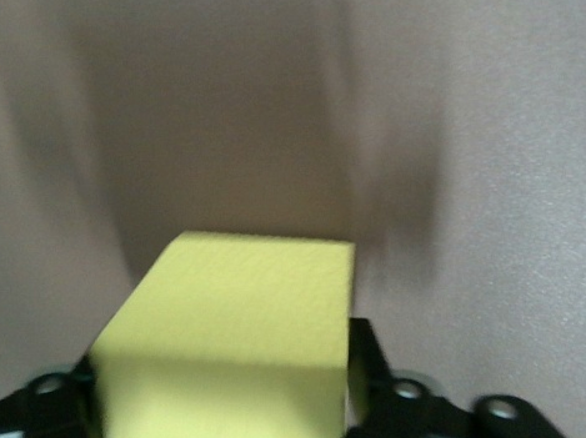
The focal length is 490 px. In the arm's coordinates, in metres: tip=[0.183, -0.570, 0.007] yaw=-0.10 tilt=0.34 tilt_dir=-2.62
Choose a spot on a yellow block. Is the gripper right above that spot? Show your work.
Yellow block: at (231, 346)
Where the gripper would land: (256, 326)
Offset right in the image: about 0.011 m (as if seen from straight overhead; perspective puts the point's pixel left of the landing spot)
Offset up in the image: about 0.030 m (as if seen from straight overhead; perspective puts the point's pixel below the landing spot)
Image right, in the arm's axes = (cos(yaw), sin(yaw)) = (cos(-0.10), sin(-0.10)) = (0.995, -0.100)
Image up, in the arm's axes = (-sin(yaw), cos(yaw)) = (0.100, 0.995)
Move = offset right * image right + offset up * image up = 0.011 * (0.995, -0.100) + 0.030 * (0.100, 0.995) = (0.014, 0.029) m
Target = tip + move = (0.183, -0.570) + (0.014, 0.029) = (0.197, -0.541) m
Distance to move = sqrt(0.014^2 + 0.029^2) = 0.032 m
Lined up (within 0.02 m)? 0.032 >= 0.02, so no
